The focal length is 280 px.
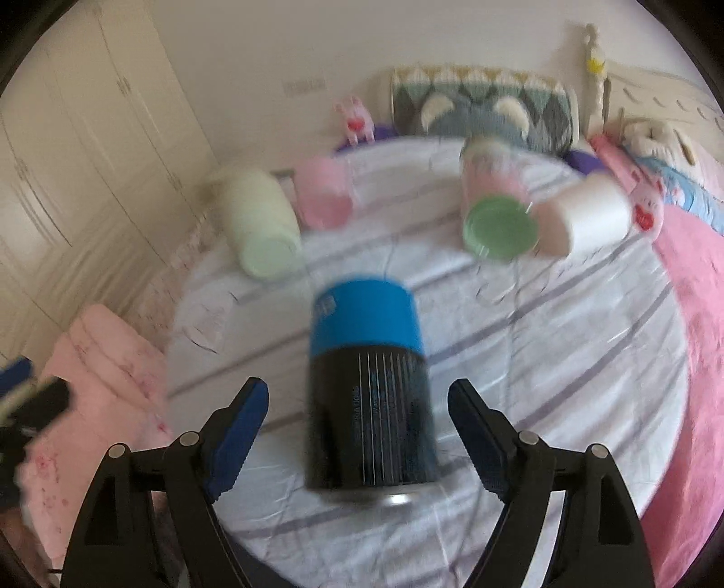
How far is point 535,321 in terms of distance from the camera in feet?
0.568

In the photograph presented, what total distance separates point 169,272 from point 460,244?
1.390 metres

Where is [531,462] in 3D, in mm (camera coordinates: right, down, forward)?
(50, 44, 60)

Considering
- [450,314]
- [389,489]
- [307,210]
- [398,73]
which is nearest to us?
[389,489]

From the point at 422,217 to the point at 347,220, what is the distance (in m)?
0.077

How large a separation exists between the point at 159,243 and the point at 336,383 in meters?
1.933

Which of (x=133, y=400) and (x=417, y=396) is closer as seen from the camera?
(x=417, y=396)

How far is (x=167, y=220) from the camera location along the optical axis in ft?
4.843

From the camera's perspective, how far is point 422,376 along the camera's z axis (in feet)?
0.435

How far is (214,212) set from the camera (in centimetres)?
112.4

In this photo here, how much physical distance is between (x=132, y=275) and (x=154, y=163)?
0.733 meters

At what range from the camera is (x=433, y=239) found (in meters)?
0.248

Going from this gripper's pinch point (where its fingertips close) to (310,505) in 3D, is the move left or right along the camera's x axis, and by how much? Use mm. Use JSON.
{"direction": "left", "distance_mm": 29}

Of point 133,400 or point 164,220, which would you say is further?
point 164,220

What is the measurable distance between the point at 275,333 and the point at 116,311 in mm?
1756

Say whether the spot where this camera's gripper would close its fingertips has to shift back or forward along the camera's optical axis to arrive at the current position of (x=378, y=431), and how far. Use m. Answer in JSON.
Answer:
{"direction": "back", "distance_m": 0.024}

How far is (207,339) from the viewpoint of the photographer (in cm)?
23.2

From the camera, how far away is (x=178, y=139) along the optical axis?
1.332m

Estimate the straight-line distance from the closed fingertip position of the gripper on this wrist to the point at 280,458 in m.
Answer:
0.083

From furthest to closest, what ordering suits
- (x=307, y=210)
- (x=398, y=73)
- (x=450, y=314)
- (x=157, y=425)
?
(x=398, y=73)
(x=157, y=425)
(x=307, y=210)
(x=450, y=314)

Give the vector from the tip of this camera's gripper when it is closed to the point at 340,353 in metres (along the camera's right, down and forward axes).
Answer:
(-0.009, -0.016, 0.001)

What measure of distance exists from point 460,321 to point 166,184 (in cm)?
196.8

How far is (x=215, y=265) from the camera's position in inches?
11.83

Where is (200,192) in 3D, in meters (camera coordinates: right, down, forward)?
(-1.121, -0.839, 1.643)

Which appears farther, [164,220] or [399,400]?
[164,220]

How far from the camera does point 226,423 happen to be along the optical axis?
81mm

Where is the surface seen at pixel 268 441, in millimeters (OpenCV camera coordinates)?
(-59, 88, 166)
